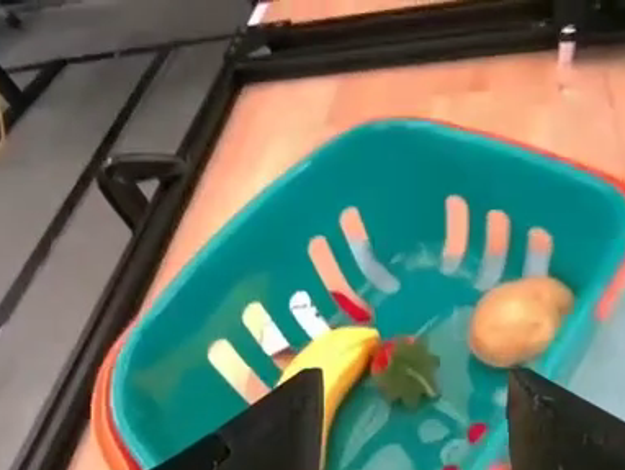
Prompt: Is my end effector aligned on the yellow banana inside 0.03 m? True or false?
Response: false

Prompt: What is the projected distance from the fingertips to the yellow banana along the approach direction?
Response: 0.161 m

